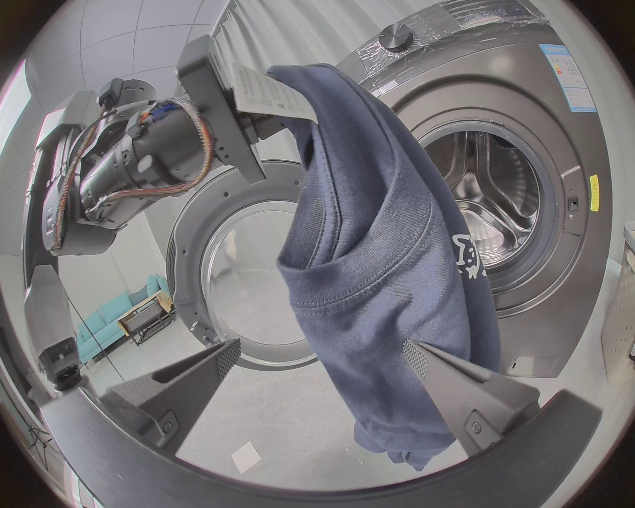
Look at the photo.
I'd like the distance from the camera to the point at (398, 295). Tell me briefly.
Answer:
Around 85 millimetres.
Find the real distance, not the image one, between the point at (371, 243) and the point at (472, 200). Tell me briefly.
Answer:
approx 597 millimetres
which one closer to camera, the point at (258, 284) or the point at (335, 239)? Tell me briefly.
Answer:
The nearer one is the point at (335, 239).
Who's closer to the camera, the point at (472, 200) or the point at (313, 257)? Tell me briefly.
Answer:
That would be the point at (313, 257).
